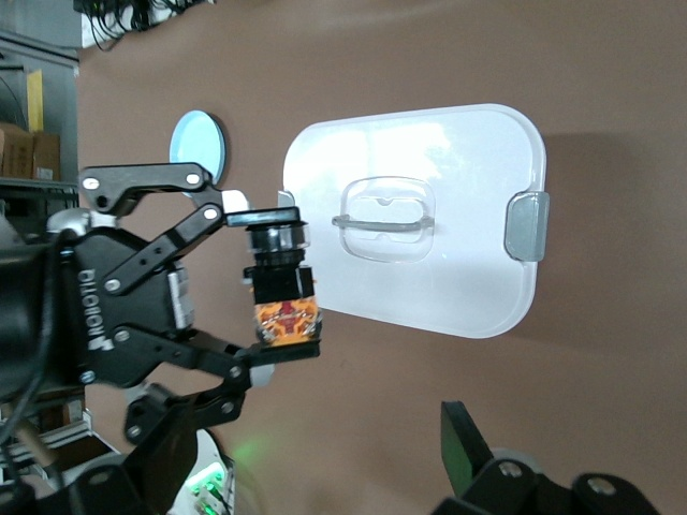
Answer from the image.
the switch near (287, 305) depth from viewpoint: 222 millimeters.
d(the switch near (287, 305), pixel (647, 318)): 447 millimeters.
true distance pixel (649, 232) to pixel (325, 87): 516 millimeters.
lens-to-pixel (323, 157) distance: 523 millimeters.
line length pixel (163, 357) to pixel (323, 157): 354 millimeters.
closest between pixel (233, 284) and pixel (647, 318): Pixel (647, 318).
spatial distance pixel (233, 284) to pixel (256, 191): 206 millimeters.
